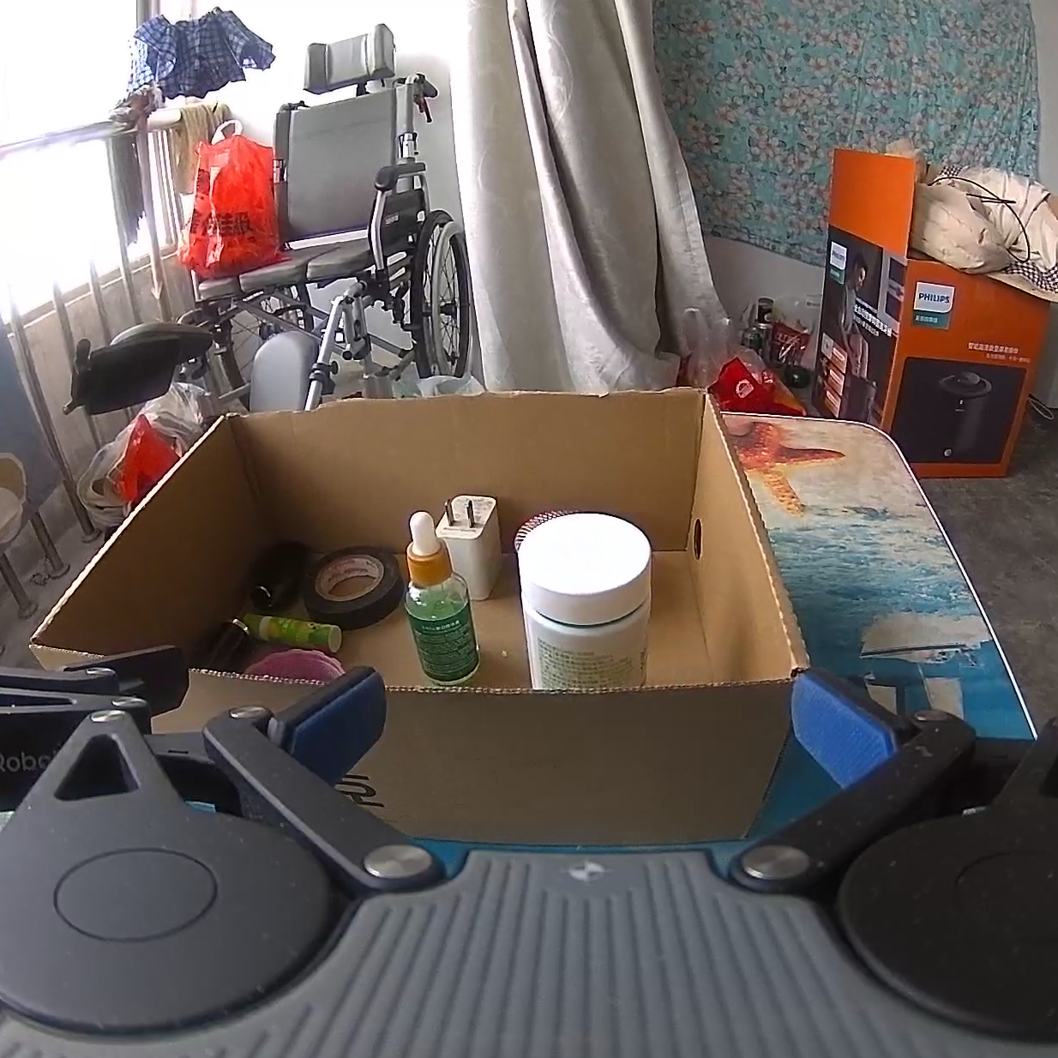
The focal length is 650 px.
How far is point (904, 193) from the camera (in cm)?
107.3
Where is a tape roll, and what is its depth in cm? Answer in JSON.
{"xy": [356, 586], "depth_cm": 39.5}
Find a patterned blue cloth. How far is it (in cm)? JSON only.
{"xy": [771, 87], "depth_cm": 152.7}
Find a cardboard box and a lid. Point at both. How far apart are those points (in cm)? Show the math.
Cardboard box: at (928, 354), depth: about 123.6 cm
Lid: at (585, 567), depth: about 24.2 cm
Offset across the image: about 84.1 cm
Depth offset = 123.6 - 24.2 = 99.4 cm
Distance = sqrt(offset across the image^2 + depth offset^2) = sqrt(84.1^2 + 99.4^2) = 130.2 cm
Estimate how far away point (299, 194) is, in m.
1.532
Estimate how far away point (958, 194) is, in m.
1.080
